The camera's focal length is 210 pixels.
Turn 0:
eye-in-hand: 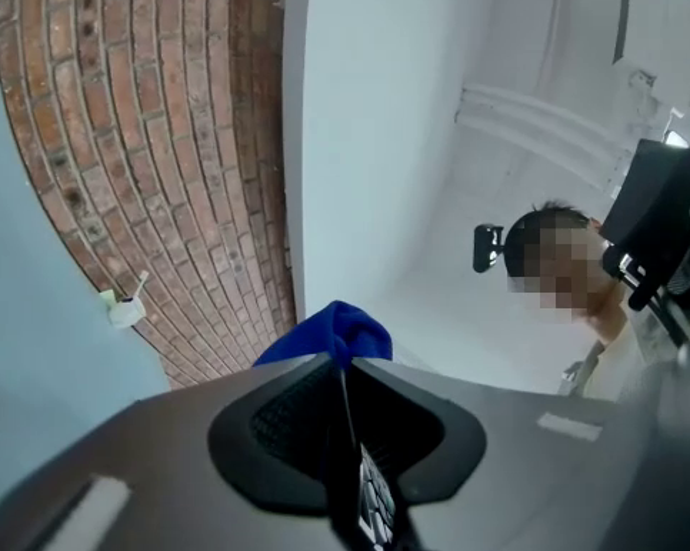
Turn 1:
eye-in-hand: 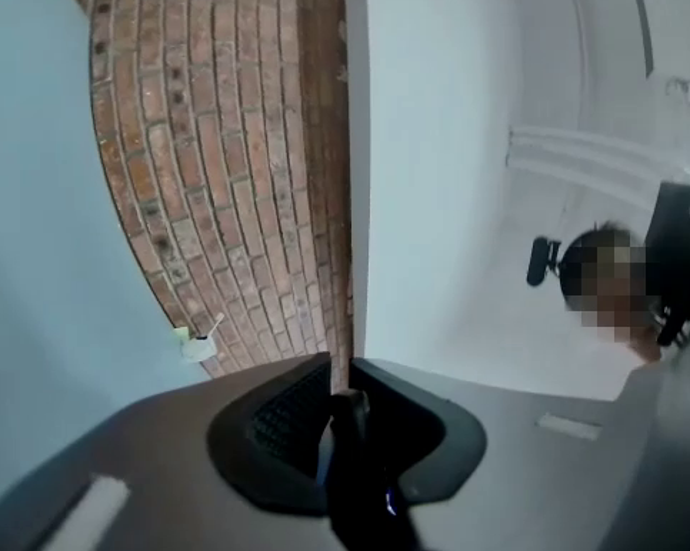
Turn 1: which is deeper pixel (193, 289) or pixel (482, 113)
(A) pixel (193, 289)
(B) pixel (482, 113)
(B) pixel (482, 113)
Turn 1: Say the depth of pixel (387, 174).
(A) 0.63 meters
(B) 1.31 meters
(A) 0.63 meters
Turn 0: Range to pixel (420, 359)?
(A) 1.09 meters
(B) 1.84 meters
(B) 1.84 meters
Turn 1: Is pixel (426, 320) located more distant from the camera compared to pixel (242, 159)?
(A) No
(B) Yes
(B) Yes
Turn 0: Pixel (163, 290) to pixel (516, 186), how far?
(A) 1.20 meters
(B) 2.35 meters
(B) 2.35 meters
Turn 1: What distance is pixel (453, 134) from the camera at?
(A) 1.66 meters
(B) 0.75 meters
(B) 0.75 meters
